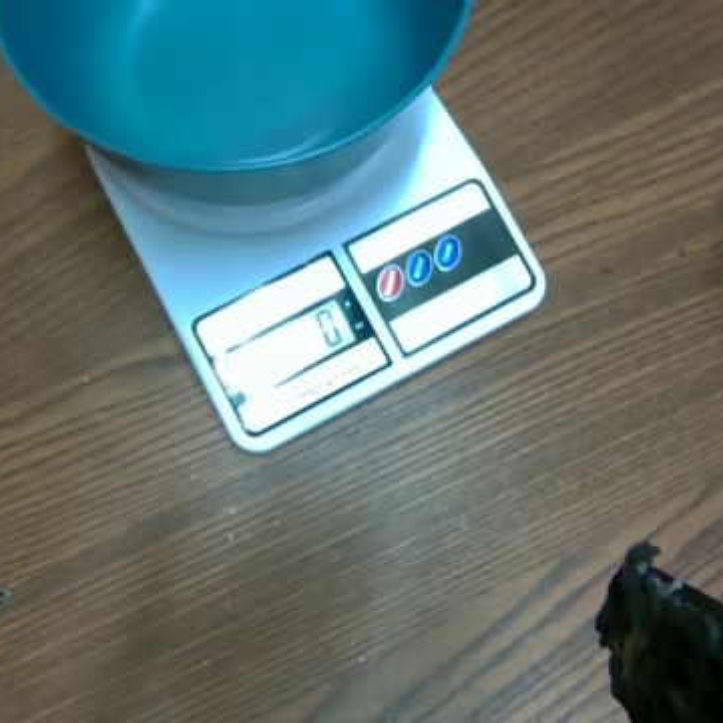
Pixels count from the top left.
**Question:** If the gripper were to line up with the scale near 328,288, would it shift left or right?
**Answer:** right

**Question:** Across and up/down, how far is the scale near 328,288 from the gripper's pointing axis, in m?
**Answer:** right by 0.010 metres, down by 0.021 metres

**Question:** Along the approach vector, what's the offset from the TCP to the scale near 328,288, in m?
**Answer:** 0.192 metres

